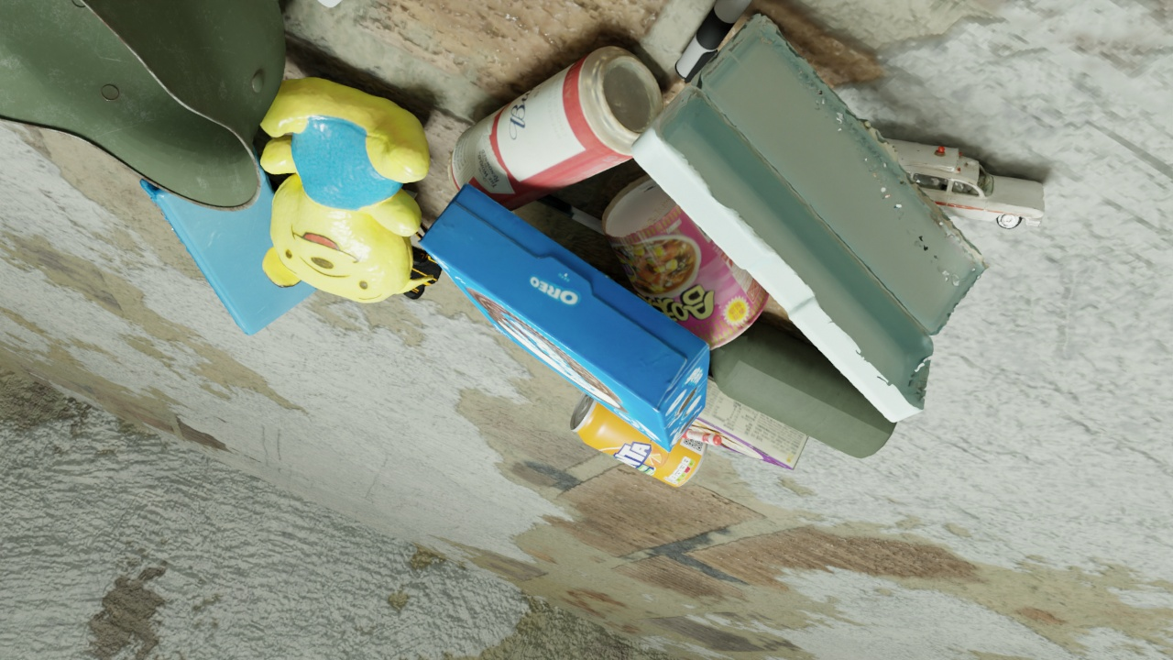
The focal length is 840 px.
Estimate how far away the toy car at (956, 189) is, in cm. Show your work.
Opposite edges: (886, 142), (1044, 209)
Real size ≈ 10.1 cm
Size in pixels = sqrt((1044 - 886)^2 + (209 - 142)^2) = 172 px
Depth = focal length * real size / size in pixels = 840 * 10.1 / 172 = 49.3 cm
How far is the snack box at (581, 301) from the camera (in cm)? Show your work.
Opposite edges: (433, 222), (703, 408)
Real size ≈ 24.7 cm
Size in pixels = sqrt((703 - 433)^2 + (408 - 222)^2) = 328 px
Depth = focal length * real size / size in pixels = 840 * 24.7 / 328 = 63.3 cm
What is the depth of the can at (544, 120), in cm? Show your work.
Opposite edges: (455, 185), (648, 68)
Real size ≈ 15.0 cm
Size in pixels = sqrt((648 - 455)^2 + (185 - 68)^2) = 226 px
Depth = focal length * real size / size in pixels = 840 * 15.0 / 226 = 55.8 cm
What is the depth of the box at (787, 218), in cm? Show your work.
Opposite edges: (650, 125), (923, 405)
Real size ≈ 20.6 cm
Size in pixels = sqrt((923 - 650)^2 + (405 - 125)^2) = 391 px
Depth = focal length * real size / size in pixels = 840 * 20.6 / 391 = 44.3 cm
